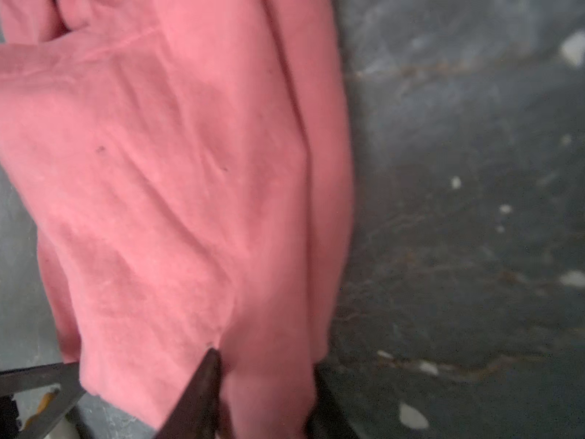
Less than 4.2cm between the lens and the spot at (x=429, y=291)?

Nope.

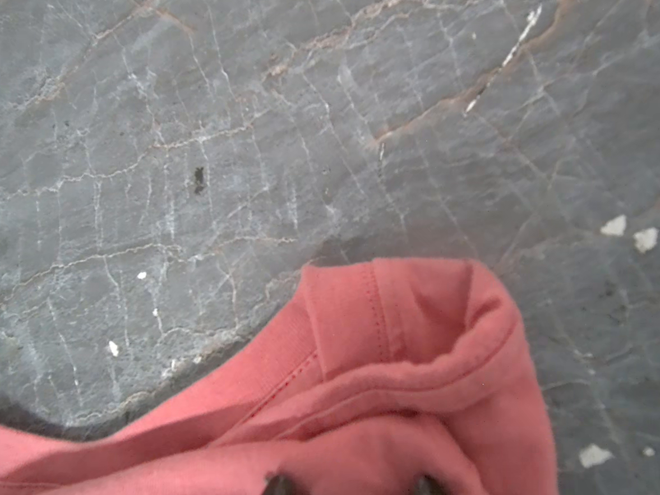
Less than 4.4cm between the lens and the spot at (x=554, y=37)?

Nope.

